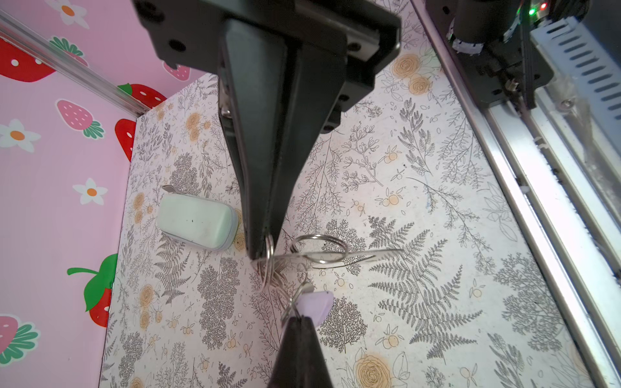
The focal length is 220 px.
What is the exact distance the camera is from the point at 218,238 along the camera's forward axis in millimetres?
338

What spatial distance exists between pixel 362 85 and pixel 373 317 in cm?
24.3

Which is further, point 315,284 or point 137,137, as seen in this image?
point 137,137

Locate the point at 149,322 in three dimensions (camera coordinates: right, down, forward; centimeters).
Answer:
(-28.5, 20.7, 40.7)

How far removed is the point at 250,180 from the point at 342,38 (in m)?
0.061

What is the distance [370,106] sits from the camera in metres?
0.331

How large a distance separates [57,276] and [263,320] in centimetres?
45.0

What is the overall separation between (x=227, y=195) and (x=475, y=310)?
38.6 cm

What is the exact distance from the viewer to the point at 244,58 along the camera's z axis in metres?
0.070

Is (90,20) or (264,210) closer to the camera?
(264,210)

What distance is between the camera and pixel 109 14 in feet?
1.506

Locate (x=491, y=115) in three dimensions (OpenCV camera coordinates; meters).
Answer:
(0.230, -0.100, 0.262)

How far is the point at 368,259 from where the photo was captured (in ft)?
0.908

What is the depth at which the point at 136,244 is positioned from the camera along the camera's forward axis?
1.580 ft

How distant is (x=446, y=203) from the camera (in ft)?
0.846

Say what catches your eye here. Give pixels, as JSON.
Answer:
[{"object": "keys", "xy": [317, 302]}]

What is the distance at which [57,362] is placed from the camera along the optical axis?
1.322 ft
